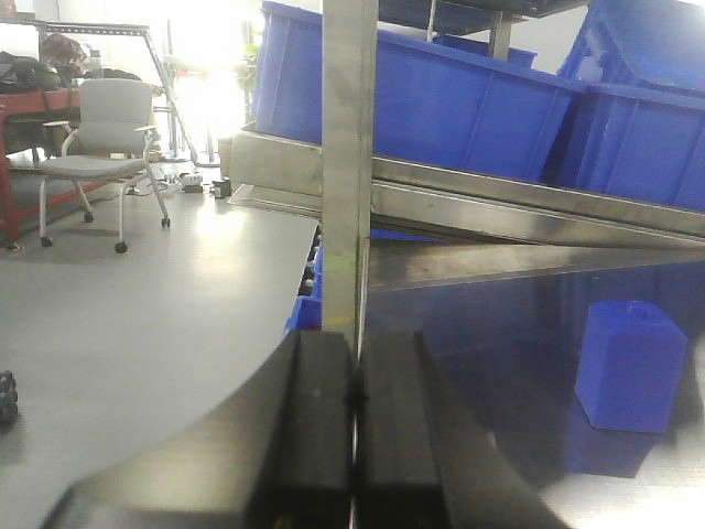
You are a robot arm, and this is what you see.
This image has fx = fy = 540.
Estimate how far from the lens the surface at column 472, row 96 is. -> 0.8 meters
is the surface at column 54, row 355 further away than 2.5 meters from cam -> nope
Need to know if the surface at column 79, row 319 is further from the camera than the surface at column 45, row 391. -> yep
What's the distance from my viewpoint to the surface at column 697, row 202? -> 0.8 meters
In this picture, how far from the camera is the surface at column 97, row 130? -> 2.9 meters
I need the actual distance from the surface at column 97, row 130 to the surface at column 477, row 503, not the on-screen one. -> 3.2 meters
